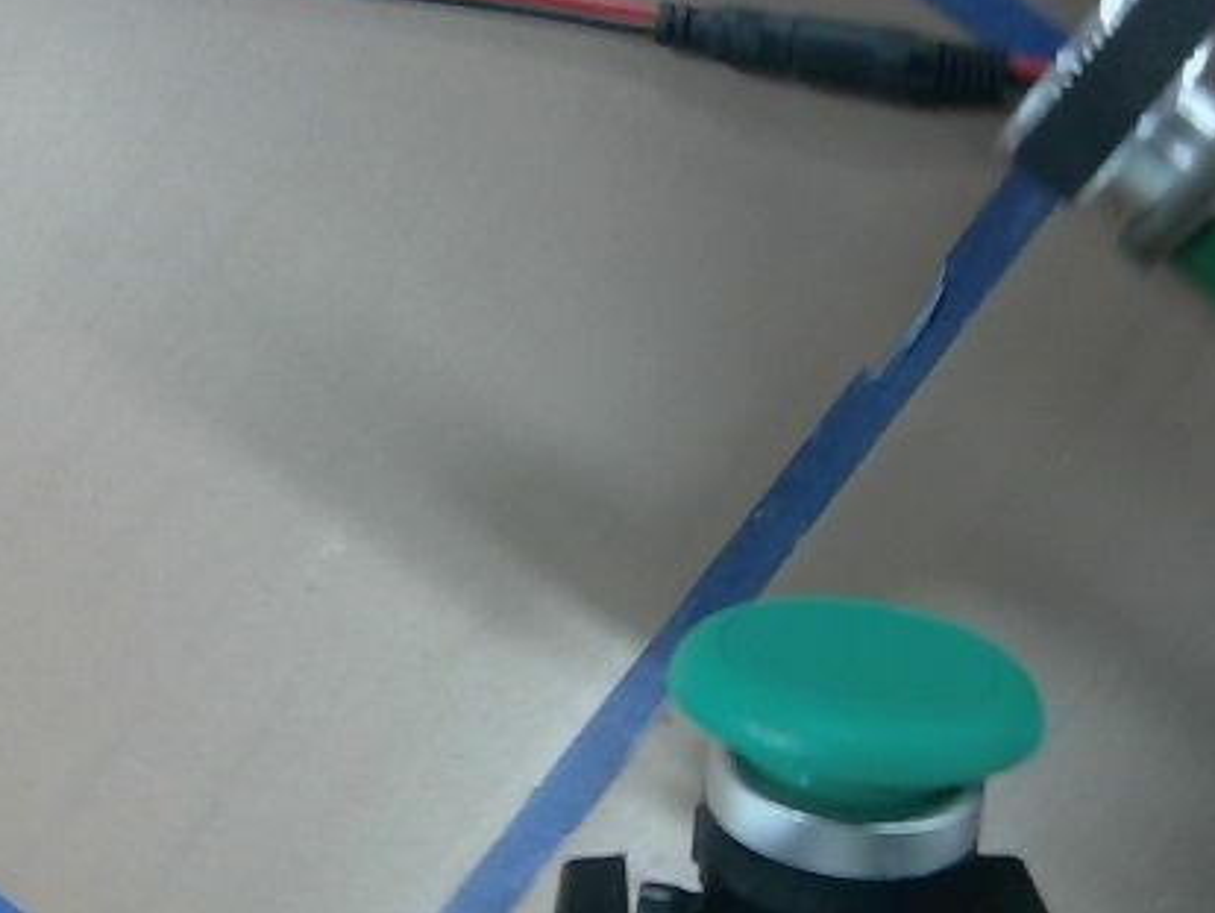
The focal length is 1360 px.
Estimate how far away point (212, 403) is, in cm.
24.7
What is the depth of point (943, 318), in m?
0.239
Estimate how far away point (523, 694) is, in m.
0.245
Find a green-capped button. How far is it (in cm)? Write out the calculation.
Position in the image: (861, 708)
Endpoints: (685, 710), (1040, 710)
Span in the image = 1040 - 685 = 355 px
True span ~ 3.7 cm
Distance from the camera = focal length * true span / span in the image = 1360 * 3.7 / 355 = 14.2 cm
